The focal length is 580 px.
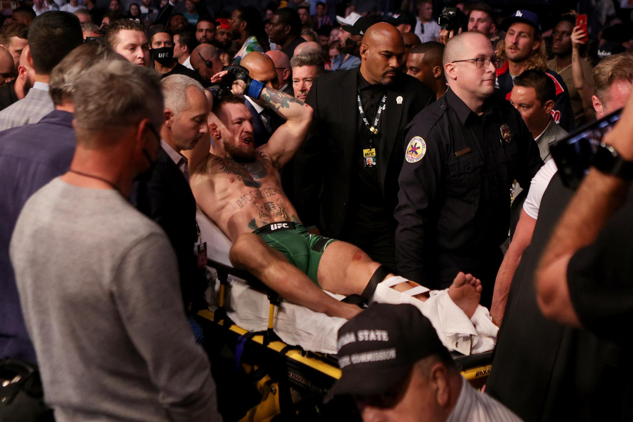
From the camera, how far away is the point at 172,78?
133 inches

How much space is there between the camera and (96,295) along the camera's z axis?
4.59ft

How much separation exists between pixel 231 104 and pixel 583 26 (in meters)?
3.17

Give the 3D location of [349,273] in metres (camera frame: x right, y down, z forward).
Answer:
(0.20, 0.37, 3.40)

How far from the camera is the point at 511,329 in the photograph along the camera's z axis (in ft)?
6.10

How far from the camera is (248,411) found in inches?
115

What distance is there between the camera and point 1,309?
2.03 m

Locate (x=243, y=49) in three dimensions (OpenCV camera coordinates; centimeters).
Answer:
(-77, -171, 615)

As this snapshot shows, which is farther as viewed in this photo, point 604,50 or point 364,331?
point 604,50

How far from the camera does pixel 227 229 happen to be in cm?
387

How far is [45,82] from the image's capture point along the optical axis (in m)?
2.74

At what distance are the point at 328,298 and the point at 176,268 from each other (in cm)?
166

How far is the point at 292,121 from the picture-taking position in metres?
4.22

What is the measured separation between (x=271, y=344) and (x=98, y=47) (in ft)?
5.38

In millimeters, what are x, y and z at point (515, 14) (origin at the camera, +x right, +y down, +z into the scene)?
(1886, -1867, 5531)

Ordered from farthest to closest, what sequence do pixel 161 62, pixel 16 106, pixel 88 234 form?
pixel 161 62 → pixel 16 106 → pixel 88 234

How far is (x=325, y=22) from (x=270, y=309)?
30.0 feet

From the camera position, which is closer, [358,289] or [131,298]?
[131,298]

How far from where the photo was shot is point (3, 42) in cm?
554

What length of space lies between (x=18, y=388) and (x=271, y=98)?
2.82 metres

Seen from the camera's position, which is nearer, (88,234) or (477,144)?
(88,234)

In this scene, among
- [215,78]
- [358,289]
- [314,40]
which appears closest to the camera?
[358,289]

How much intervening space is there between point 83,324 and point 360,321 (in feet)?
2.26
